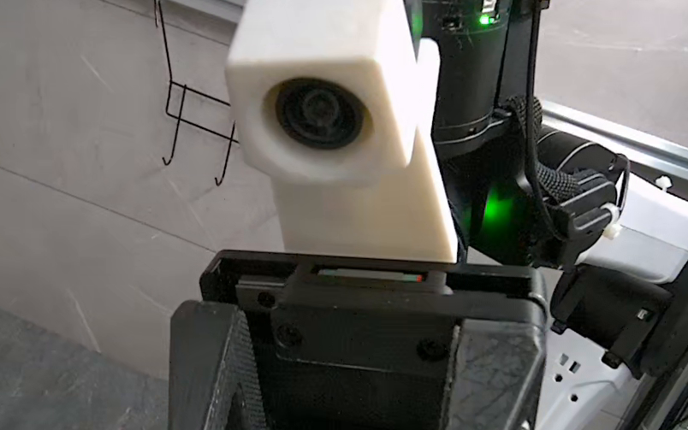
<question>In this image, which is closer: the spot at pixel 20,120 or the spot at pixel 397,411?</question>
<answer>The spot at pixel 397,411</answer>
<question>Guess how far the spot at pixel 551,251 is from the lens. Give it in inches.</question>
<answer>Approximately 10.0 inches</answer>
<question>Calculate the distance from the spot at pixel 574,246 to the spot at pixel 478,207. Give it in inches.</question>
<answer>Approximately 2.1 inches</answer>
<question>From this vantage point, how far off is the spot at pixel 39,152? Give it in inches.</question>
<answer>Approximately 32.1 inches</answer>
<question>How far off is the spot at pixel 478,207 from whoever took this picture? Give it in inches.</question>
<answer>Approximately 9.1 inches</answer>
